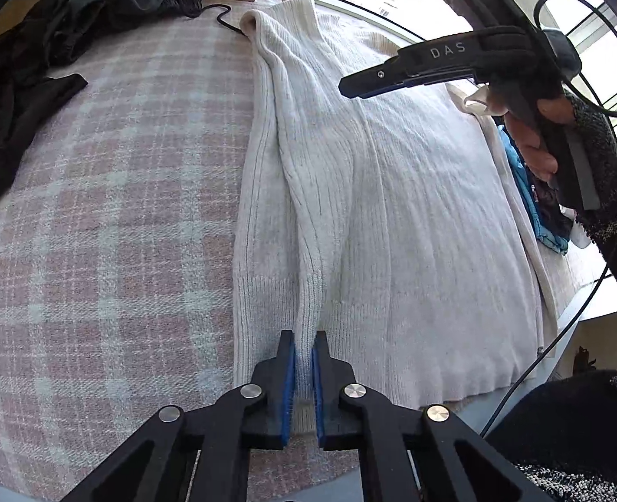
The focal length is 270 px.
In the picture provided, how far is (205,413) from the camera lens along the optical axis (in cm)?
6.9

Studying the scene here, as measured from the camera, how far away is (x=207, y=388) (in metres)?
0.104

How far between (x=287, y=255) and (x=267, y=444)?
94 mm

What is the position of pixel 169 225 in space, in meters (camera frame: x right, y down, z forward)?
(-0.072, -0.014, 0.126)

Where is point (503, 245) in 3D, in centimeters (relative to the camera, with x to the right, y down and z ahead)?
(21.4, -1.0, 23.6)

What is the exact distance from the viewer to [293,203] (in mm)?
150

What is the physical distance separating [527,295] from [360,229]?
9.23 inches

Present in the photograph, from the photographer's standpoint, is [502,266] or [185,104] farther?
[502,266]

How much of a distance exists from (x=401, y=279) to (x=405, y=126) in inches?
6.50

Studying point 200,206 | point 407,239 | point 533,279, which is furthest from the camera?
point 533,279

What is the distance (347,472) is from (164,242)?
0.516 feet

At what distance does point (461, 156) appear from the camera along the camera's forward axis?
0.264 metres

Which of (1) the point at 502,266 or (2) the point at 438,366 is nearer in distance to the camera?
(2) the point at 438,366

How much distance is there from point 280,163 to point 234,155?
3.0 cm

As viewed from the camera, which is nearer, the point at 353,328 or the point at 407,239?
the point at 353,328

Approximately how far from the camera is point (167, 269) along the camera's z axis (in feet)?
0.387

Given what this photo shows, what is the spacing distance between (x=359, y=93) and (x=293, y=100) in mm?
50

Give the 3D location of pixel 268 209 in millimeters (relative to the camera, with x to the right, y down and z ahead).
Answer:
(-22, -23, 143)

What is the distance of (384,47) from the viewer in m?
0.327

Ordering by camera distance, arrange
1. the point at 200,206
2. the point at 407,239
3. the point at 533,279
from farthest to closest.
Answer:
the point at 533,279, the point at 407,239, the point at 200,206

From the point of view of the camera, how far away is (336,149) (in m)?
0.173

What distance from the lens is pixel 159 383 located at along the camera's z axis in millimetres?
97

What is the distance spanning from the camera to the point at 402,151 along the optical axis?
8.50 inches
